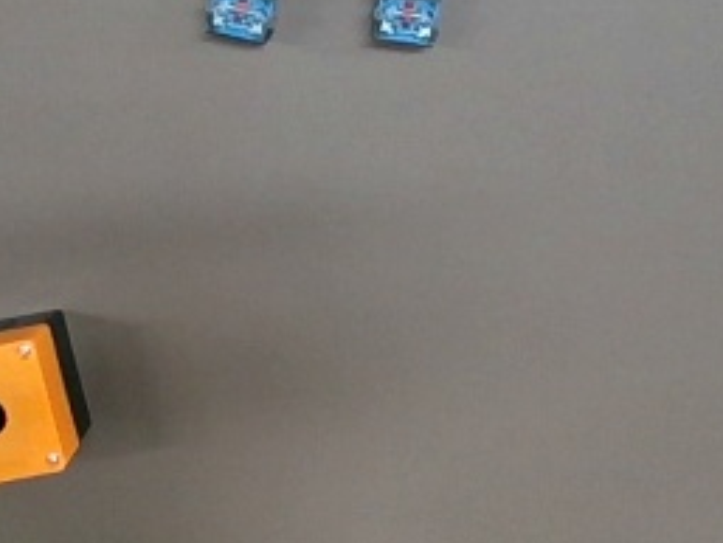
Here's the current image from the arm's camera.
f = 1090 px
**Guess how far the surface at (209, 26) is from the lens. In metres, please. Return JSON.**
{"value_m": 0.614}

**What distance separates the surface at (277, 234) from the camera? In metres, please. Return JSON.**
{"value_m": 0.648}

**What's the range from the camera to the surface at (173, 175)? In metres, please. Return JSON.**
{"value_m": 0.639}

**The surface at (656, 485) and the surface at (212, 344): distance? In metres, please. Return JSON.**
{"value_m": 0.290}

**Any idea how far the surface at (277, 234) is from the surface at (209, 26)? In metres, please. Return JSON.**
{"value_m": 0.128}

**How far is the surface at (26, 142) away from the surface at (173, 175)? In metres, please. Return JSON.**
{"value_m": 0.088}

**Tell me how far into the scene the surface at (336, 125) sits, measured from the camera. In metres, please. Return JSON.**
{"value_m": 0.632}

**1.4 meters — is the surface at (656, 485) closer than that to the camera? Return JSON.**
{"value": true}

